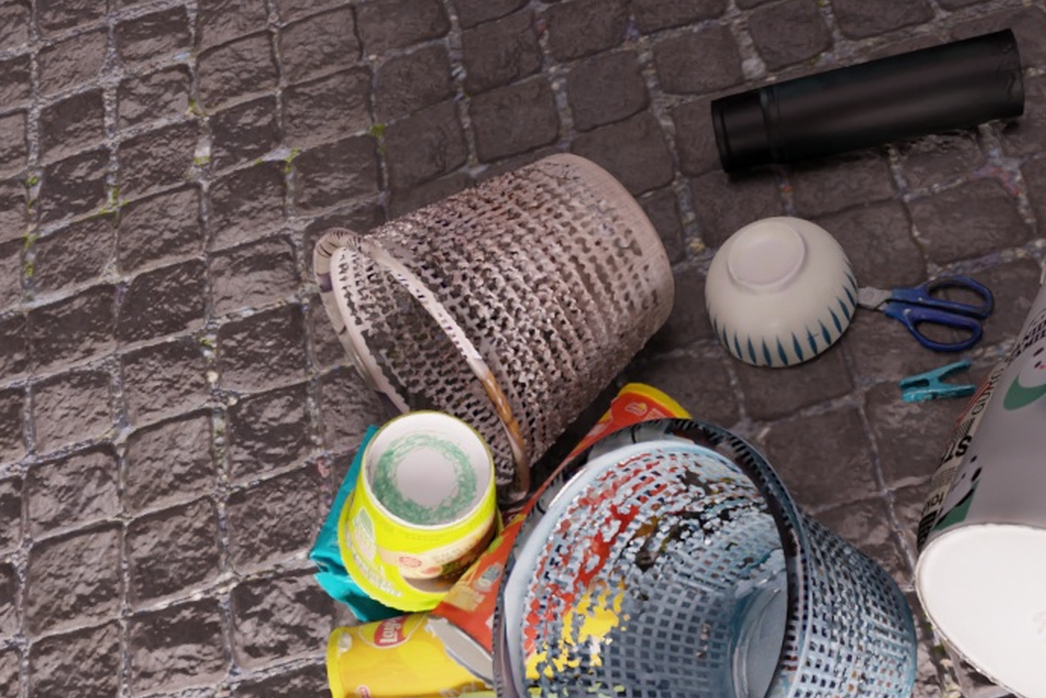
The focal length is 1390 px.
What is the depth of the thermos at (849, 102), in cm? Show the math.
Opposite edges: (714, 142), (1022, 72)
True span across the line of sight ≈ 25.4 cm
Apparent span = sqrt((1022 - 714)^2 + (142 - 72)^2) = 316 px
Distance = focal length * true span / apparent span = 1390 * 25.4 / 316 = 111.7 cm
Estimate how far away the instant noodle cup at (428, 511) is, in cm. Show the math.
Opposite edges: (421, 410), (420, 611)
True span across the line of sight ≈ 12.9 cm
Apparent span = sqrt((421 - 420)^2 + (611 - 410)^2) = 201 px
Distance = focal length * true span / apparent span = 1390 * 12.9 / 201 = 89.2 cm
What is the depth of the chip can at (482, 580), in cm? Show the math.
Opposite edges: (655, 387), (451, 659)
True span across the line of sight ≈ 22.2 cm
Apparent span = sqrt((655 - 451)^2 + (659 - 387)^2) = 340 px
Distance = focal length * true span / apparent span = 1390 * 22.2 / 340 = 90.8 cm
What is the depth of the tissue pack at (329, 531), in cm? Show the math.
Opposite edges: (367, 429), (391, 617)
True span across the line of sight ≈ 13.7 cm
Apparent span = sqrt((391 - 367)^2 + (617 - 429)^2) = 190 px
Distance = focal length * true span / apparent span = 1390 * 13.7 / 190 = 100.2 cm
